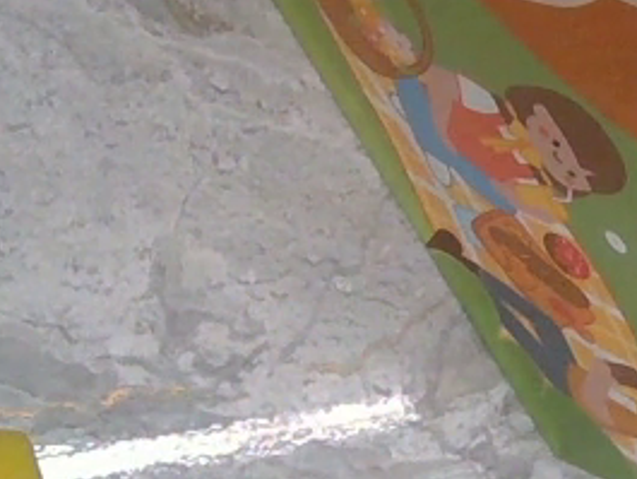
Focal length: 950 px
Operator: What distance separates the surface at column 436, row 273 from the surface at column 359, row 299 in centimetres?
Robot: 2.7 centimetres.
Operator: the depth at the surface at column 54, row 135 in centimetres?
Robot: 23.3 centimetres.
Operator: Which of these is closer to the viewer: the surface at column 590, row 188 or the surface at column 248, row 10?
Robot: The surface at column 590, row 188.
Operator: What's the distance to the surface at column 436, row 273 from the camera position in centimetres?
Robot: 28.9 centimetres.
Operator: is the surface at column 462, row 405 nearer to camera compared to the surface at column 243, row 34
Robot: No.
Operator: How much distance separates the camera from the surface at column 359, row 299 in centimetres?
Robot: 27.8 centimetres.
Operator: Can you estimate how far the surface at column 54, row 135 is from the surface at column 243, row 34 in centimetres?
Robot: 5.3 centimetres.
